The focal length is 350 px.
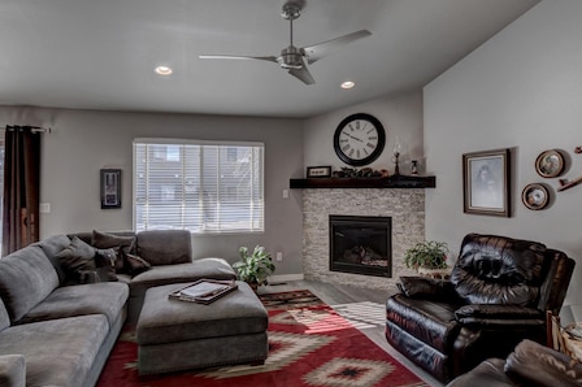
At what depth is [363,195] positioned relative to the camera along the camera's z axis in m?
4.95

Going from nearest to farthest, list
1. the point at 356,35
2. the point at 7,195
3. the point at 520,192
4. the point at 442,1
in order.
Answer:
the point at 356,35, the point at 442,1, the point at 520,192, the point at 7,195

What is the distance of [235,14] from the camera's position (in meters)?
2.69

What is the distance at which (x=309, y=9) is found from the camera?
2.71m

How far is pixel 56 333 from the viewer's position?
2.18 metres

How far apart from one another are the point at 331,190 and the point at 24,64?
3.83m

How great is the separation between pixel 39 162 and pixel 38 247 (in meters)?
1.75

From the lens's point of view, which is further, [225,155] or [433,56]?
[225,155]

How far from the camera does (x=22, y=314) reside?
2450 millimetres

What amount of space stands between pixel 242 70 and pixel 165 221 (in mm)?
2441

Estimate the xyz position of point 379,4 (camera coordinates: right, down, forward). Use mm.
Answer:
(708, -1505, 2780)

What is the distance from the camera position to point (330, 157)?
518 centimetres

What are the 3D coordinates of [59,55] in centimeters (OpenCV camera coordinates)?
(-210, -125, 313)

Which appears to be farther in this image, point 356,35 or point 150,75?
point 150,75

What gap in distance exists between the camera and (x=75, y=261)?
3.38m

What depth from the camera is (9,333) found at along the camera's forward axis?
219 cm

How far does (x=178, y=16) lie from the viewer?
8.74 feet

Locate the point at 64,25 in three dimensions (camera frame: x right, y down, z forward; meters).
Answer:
(-1.76, -1.31, 2.68)

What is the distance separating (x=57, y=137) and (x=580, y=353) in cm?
546

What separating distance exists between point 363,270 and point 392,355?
209cm

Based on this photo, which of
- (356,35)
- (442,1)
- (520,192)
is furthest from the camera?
(520,192)

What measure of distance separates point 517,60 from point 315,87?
6.82ft

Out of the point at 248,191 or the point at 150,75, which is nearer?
the point at 150,75
